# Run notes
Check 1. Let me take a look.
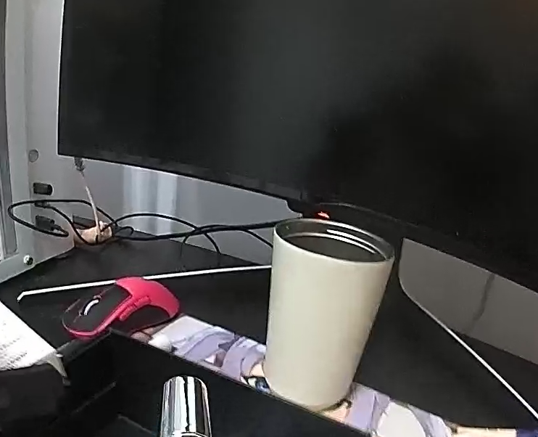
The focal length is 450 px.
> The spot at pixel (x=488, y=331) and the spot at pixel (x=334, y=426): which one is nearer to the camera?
the spot at pixel (x=334, y=426)
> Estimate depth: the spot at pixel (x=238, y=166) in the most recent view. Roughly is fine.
38 centimeters
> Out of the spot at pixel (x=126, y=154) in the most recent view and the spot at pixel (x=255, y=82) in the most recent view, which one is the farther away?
the spot at pixel (x=126, y=154) in the most recent view
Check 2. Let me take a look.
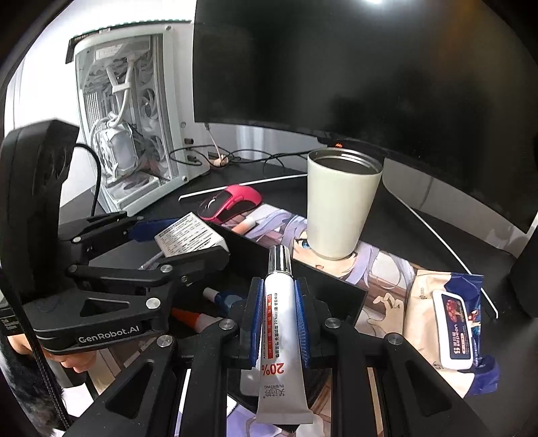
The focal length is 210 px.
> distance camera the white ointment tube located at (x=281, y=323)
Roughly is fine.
10 centimeters
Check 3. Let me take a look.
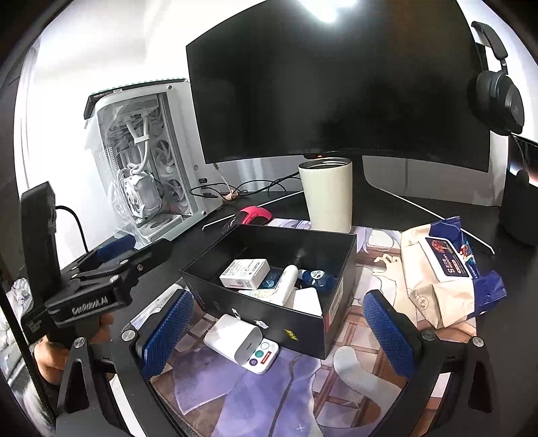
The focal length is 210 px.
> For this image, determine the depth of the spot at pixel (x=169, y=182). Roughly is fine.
52 centimeters
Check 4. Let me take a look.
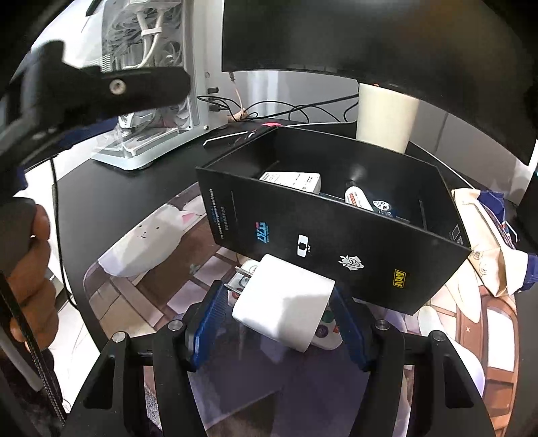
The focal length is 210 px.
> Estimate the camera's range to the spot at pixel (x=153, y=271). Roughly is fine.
15 centimeters
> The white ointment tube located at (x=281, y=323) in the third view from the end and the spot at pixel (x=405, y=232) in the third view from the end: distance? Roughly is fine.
32 centimeters
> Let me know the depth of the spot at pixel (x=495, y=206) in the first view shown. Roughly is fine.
29 centimeters
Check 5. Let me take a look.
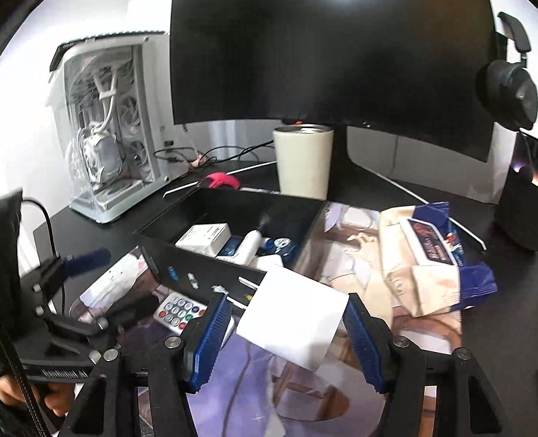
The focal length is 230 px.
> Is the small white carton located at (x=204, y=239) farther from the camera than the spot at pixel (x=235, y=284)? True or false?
true
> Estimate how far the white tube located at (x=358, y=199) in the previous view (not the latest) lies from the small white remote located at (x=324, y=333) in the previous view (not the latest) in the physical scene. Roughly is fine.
10 centimeters
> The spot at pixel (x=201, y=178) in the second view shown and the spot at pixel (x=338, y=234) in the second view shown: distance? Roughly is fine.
38 centimeters
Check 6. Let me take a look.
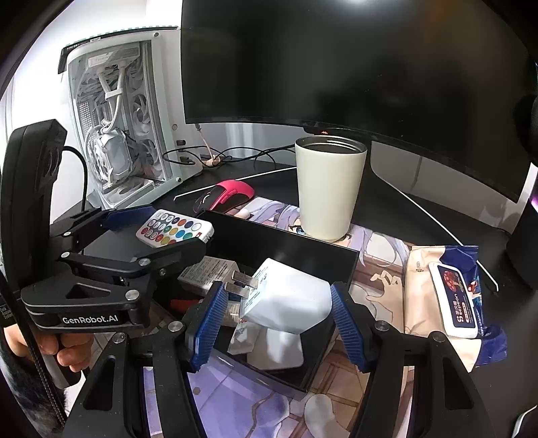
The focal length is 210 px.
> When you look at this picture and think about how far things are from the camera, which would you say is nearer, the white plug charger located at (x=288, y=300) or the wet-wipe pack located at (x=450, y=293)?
the white plug charger
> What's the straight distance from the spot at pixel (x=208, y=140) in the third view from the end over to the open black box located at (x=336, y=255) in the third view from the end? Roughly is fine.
35 centimeters
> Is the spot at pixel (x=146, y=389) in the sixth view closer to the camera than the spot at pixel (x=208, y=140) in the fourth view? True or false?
true
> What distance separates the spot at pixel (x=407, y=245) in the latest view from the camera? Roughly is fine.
26 centimeters
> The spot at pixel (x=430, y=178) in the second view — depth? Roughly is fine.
33 centimeters
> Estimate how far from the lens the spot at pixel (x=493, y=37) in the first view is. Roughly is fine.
27 centimeters
